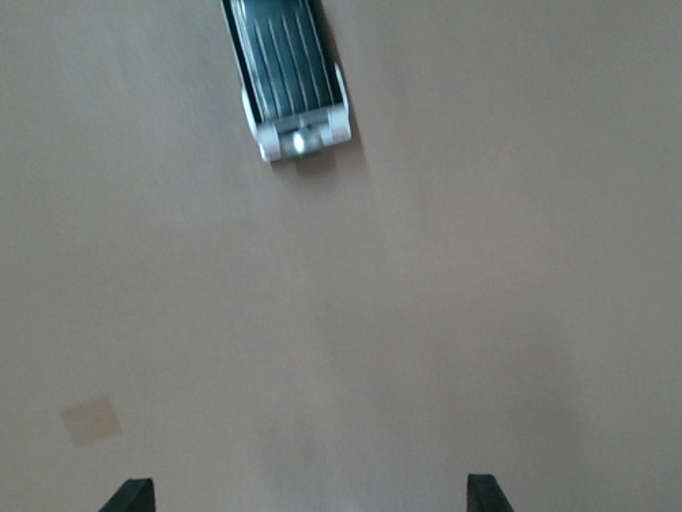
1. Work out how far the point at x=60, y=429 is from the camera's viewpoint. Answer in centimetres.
29.6
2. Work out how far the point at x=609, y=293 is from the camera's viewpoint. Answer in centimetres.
30.7
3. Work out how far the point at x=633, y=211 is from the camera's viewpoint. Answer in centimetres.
30.6
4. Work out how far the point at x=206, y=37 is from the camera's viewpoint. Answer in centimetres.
29.5
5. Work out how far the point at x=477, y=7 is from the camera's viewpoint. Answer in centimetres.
30.0
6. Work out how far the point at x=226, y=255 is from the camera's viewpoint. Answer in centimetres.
29.8
